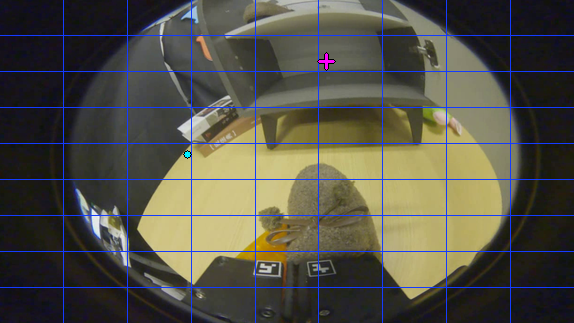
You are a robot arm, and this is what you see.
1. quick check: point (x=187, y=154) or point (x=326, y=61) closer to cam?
point (x=326, y=61)
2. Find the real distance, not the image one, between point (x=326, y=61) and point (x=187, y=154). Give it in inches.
25.6
